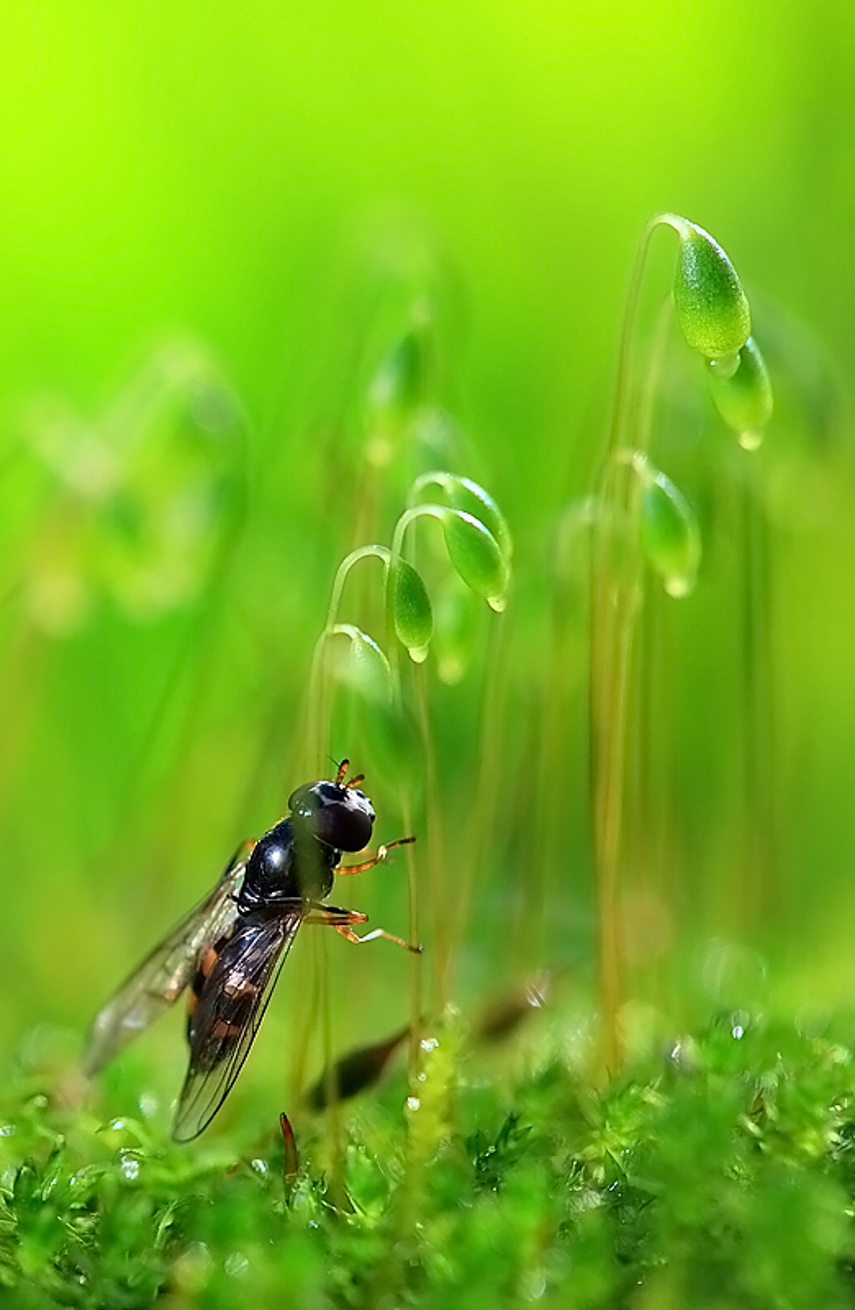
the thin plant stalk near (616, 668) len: 0.019m
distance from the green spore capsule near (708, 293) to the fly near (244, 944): 0.016m
